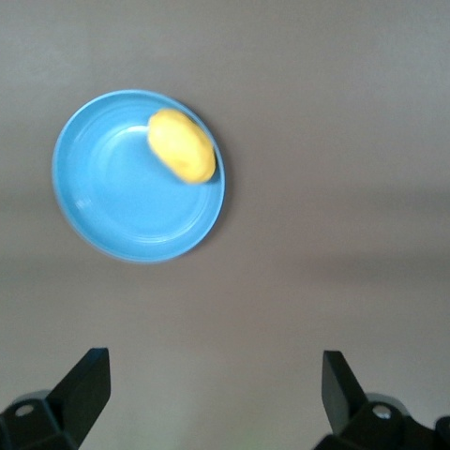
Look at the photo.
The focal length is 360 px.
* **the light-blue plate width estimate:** 0.199m
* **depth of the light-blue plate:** 0.447m
